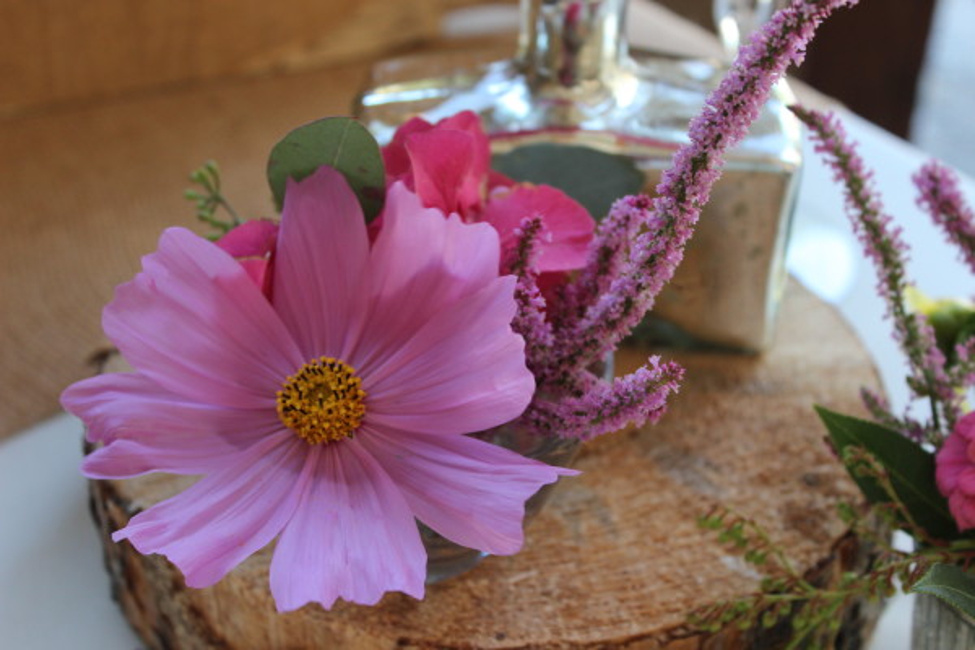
Input: i need the depth for the eucalyptus leaf seen at (574,173)
Reply in plain English.
Output: About 35.6 cm from the camera.
Input: Need depth of the purple heather sprig seen at (886,265) from the camera. Reply in plain English.
Output: Close to 31.8 cm.
Input: What's the depth of the pink petal seen at (158,413) in this frame? Reply in plain English.
Output: The depth is 28.9 cm.
Input: Quick one: depth of the point at (949,472)? Reply in plain English.
Output: 29.7 cm, roughly.
Input: what depth is the point at (736,377) at
Reply in plain English.
Output: About 39.1 cm from the camera.
Input: Farther one, the point at (151,272) or the point at (766,229)? Reply in plain English.
Output: It's the point at (766,229).
